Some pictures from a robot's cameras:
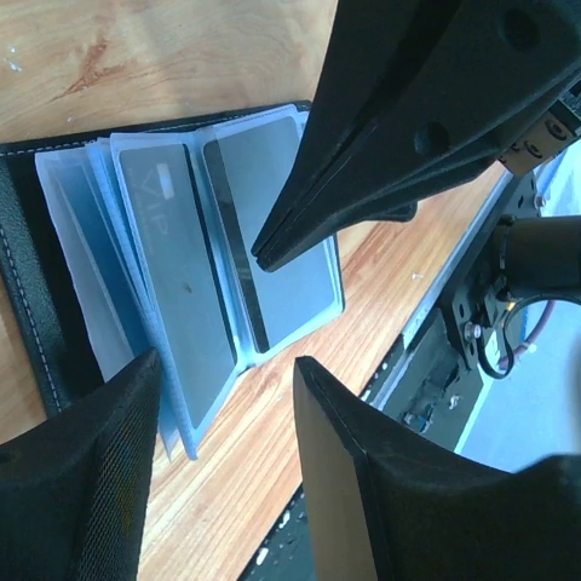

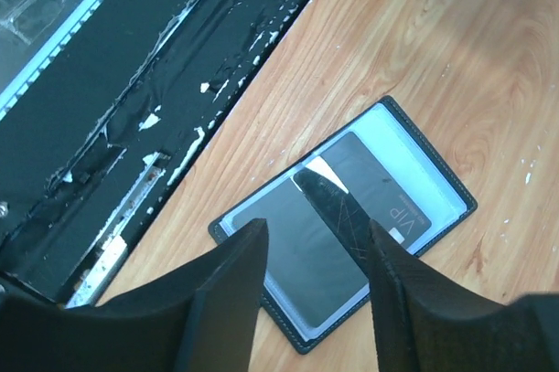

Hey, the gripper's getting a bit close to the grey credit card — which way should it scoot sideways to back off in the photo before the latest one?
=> right
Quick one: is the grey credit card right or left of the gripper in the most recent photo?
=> right
